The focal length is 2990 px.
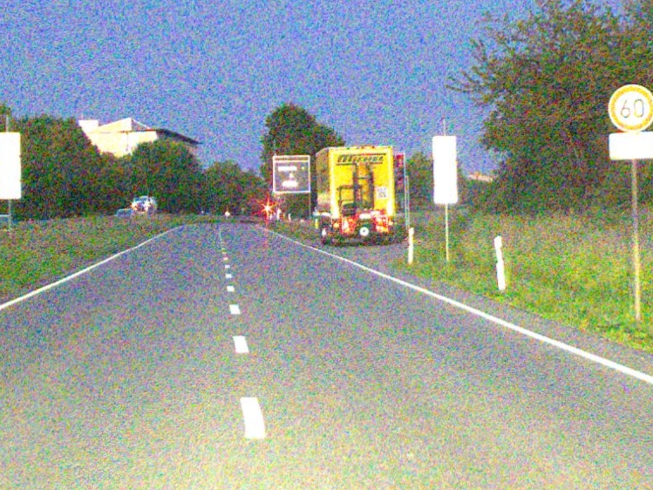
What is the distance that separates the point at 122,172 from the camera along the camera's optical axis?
253 ft

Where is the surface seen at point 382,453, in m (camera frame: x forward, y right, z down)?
(18.43, 0.34, 1.28)

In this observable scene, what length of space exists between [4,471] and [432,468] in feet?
8.17

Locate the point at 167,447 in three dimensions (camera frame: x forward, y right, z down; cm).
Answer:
(1864, -99, 126)

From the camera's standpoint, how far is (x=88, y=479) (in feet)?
54.3

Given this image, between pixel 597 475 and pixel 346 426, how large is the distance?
12.6 ft

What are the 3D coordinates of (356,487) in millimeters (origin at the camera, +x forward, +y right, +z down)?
(16147, 159, 1305)

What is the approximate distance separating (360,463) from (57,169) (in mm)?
59766

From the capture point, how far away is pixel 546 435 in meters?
19.9

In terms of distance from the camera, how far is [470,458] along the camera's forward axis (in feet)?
59.5

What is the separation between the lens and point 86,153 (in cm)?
7701

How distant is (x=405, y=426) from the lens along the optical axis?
20.5 m

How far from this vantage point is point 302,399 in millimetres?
23339

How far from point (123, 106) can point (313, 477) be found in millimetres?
60769

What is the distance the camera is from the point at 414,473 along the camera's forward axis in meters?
17.1

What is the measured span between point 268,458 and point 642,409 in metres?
5.05

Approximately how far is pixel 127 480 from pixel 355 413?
5.46 meters

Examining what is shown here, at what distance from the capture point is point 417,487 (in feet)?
53.3
